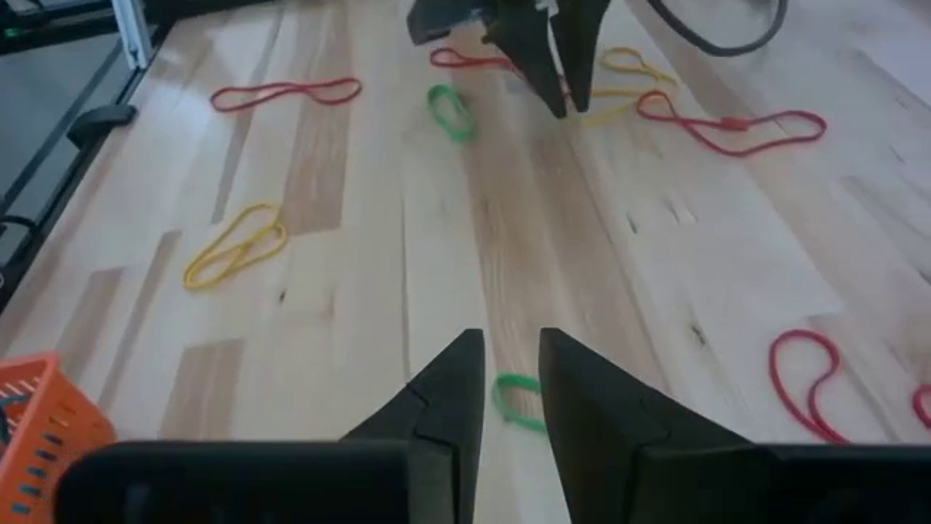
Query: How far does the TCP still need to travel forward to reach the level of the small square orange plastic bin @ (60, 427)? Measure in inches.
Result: 2.9 in
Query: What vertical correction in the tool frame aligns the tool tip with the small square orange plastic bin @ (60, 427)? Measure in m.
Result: 0.085 m down
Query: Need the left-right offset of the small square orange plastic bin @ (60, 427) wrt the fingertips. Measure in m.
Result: 0.192 m to the left
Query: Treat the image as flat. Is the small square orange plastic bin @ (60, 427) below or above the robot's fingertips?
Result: below
